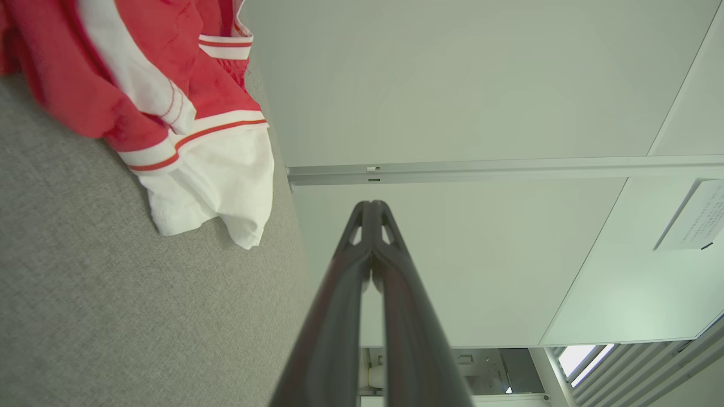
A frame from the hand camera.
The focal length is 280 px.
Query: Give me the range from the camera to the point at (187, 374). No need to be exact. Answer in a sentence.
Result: The camera is 7 in from the point at (187, 374).
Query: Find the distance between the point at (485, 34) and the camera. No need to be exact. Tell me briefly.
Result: About 21 in.
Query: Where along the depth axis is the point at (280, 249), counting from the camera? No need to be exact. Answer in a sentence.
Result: The point at (280, 249) sits about 14 in away.
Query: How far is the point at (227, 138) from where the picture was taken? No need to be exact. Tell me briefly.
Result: Roughly 8 in from the viewpoint.
